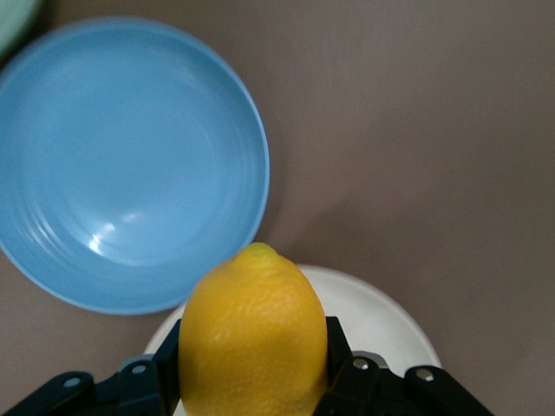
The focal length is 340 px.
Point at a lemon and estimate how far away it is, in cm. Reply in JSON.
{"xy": [253, 354], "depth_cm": 13.1}
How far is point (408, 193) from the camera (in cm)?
26.0
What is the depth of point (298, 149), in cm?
25.6
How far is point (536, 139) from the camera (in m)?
0.259
